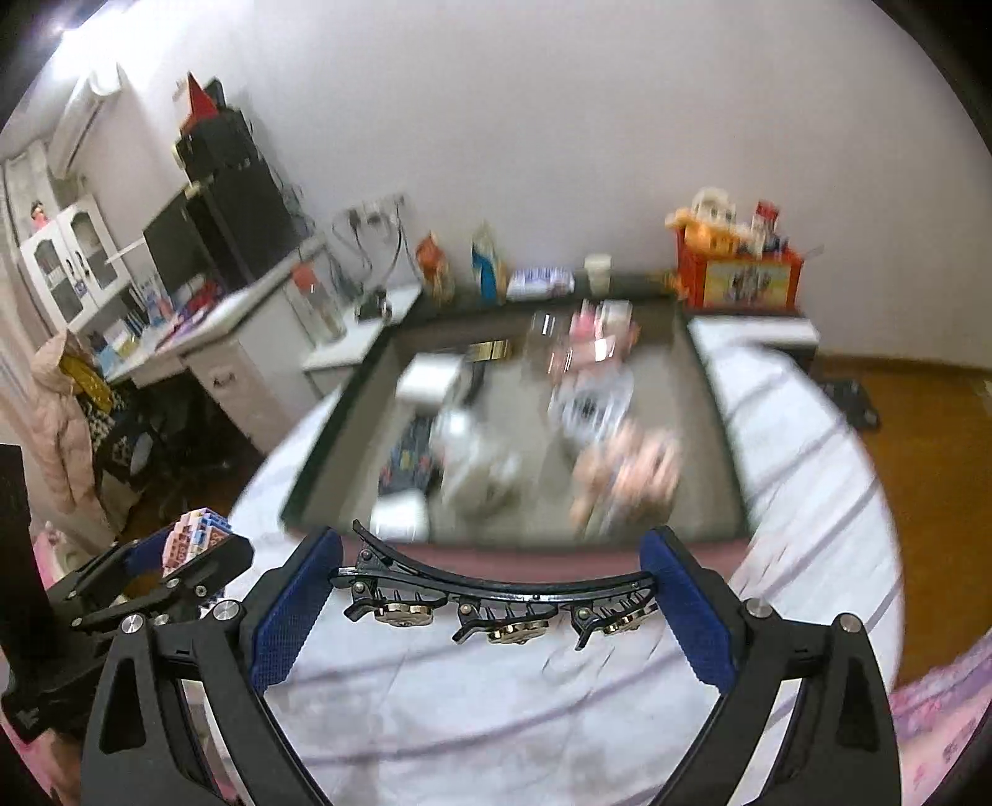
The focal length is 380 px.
### I'm about to grab the white charger block at column 435, row 379. How wide is it? Reply in plain English.
I'd estimate 6.2 centimeters.

